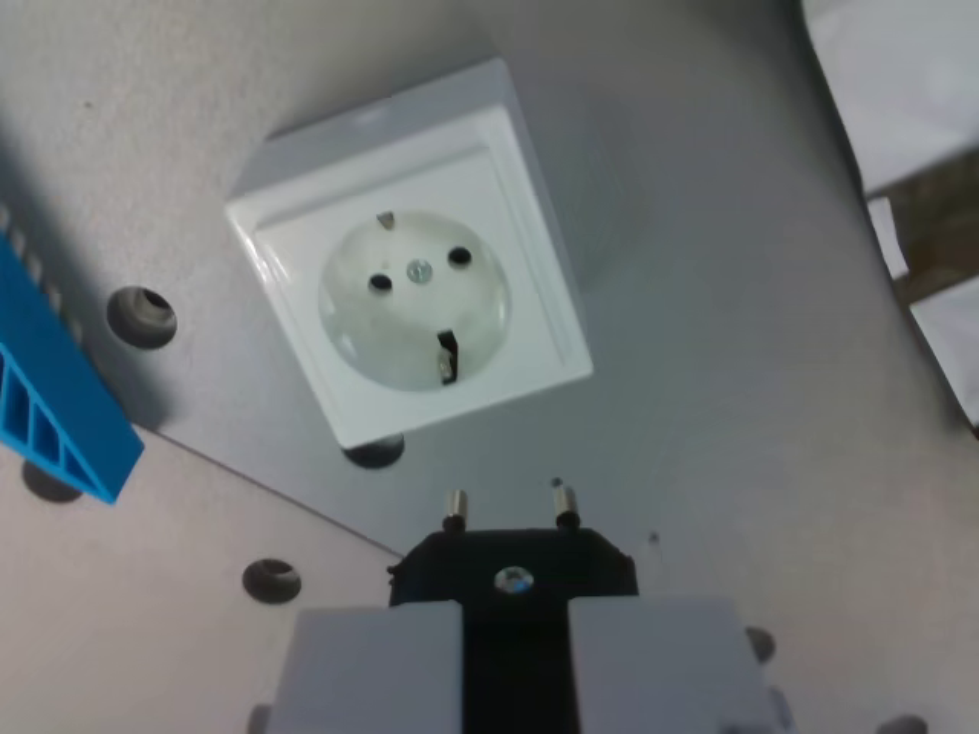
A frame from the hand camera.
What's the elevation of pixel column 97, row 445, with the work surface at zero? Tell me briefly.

Pixel column 97, row 445 is 2.4cm above the work surface.

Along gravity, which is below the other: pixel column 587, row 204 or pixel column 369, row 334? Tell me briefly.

Of pixel column 587, row 204 and pixel column 369, row 334, pixel column 587, row 204 is lower.

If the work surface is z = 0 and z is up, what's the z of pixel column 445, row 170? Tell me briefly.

Measured up from the work surface, pixel column 445, row 170 is at 4.9cm.

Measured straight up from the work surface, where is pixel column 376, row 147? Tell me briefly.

Measured up from the work surface, pixel column 376, row 147 is at 4.3cm.

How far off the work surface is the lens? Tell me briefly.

The camera is 22.8cm above the work surface.

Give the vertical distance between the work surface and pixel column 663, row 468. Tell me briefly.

Pixel column 663, row 468 is 0.0cm above the work surface.

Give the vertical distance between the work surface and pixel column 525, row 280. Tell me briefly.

Relative to the work surface, the height of pixel column 525, row 280 is 5.0cm.

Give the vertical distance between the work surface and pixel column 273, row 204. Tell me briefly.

Relative to the work surface, the height of pixel column 273, row 204 is 4.8cm.

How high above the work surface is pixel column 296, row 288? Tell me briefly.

Measured up from the work surface, pixel column 296, row 288 is at 5.0cm.

